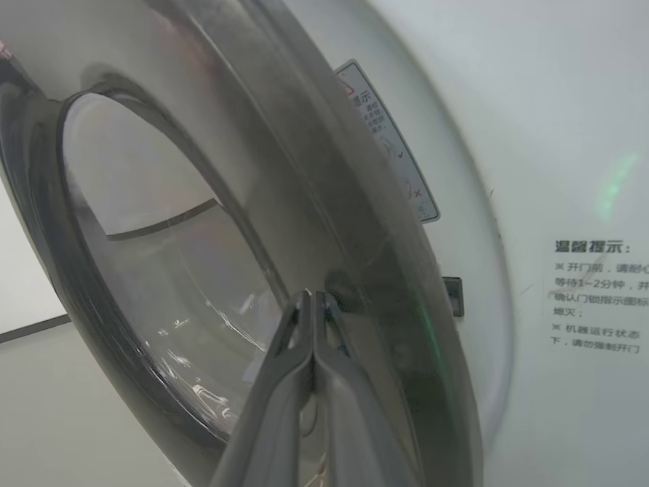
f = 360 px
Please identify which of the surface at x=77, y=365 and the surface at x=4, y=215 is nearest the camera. surface at x=77, y=365
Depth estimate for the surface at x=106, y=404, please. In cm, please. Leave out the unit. 81.3
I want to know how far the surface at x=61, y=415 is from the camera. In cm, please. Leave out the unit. 81.4
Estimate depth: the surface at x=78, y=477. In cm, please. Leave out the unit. 64.3
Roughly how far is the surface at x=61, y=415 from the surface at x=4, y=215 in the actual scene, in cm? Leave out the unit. 84.5
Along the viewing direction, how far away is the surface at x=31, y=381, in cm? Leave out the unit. 98.5
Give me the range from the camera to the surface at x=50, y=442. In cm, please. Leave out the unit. 74.0
